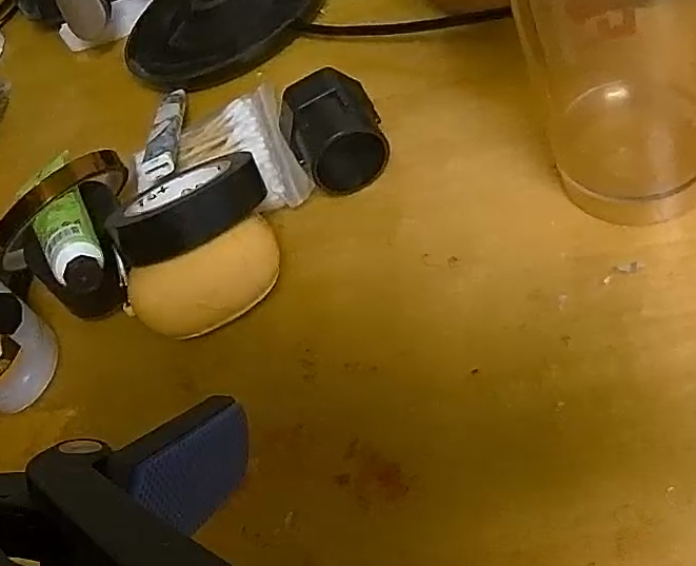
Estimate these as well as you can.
- Judge whether the spot at pixel 41,289 lies more than 600 millimeters away from the camera. Answer yes or no.
- no
- Does the camera see the spot at pixel 635,217 at a greater distance than the spot at pixel 528,545? Answer yes or no.
- yes
- Checking: how far is the spot at pixel 497,484 from my camera right now?
- 270 millimeters
- Compute the norm of the vector from the spot at pixel 111,377 to the spot at pixel 497,484.
- 194 millimeters
- Seen from the camera, which is farther off, the spot at pixel 111,377 or the spot at pixel 474,383?
- the spot at pixel 111,377
- How far is the spot at pixel 300,386 away from the spot at pixel 474,383?
- 73 millimeters
- Estimate the distance from the camera to the spot at pixel 300,386.
- 325 millimeters
- In three-dimensional space, how far apart are the spot at pixel 41,289 and the spot at pixel 635,217?
- 317 millimeters
